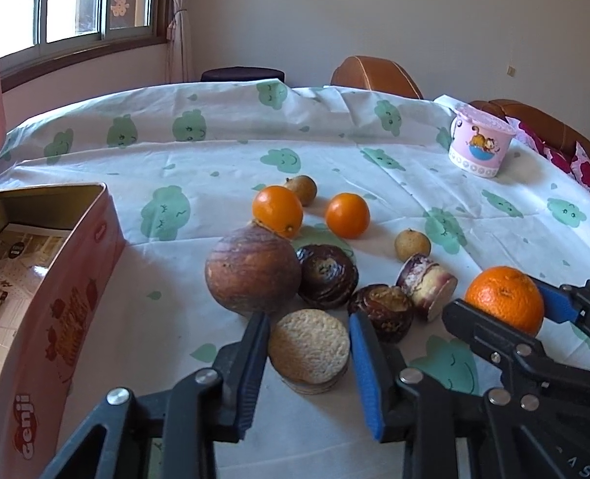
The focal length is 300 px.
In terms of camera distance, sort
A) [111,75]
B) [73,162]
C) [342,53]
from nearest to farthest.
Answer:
[73,162] < [111,75] < [342,53]

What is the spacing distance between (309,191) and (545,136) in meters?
2.947

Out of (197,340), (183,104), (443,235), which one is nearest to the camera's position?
(197,340)

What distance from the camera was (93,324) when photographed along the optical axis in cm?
14.0

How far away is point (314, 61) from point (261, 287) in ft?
8.085

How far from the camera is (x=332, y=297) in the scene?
158 mm

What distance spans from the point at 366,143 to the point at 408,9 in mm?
2320

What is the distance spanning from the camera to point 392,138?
407mm

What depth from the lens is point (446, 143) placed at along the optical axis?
0.432 metres

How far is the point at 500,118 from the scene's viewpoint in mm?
1846

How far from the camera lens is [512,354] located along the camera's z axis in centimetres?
8.7

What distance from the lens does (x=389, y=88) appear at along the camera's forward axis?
1.171 metres

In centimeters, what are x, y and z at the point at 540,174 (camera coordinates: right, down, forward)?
(38.2, -10.6, 34.2)

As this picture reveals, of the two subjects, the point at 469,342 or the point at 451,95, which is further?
the point at 451,95

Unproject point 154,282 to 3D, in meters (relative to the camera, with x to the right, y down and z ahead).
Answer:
(-0.088, 0.026, 0.171)

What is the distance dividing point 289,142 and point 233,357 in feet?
1.031

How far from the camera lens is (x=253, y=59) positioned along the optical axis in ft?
6.905

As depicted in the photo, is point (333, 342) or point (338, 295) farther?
point (338, 295)

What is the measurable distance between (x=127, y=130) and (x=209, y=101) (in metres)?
0.115

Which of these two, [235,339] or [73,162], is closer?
[235,339]

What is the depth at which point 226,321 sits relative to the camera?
0.156 metres

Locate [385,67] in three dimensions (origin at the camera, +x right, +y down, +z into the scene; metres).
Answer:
(0.437, -0.858, 1.248)

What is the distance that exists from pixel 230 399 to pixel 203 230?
0.158 metres
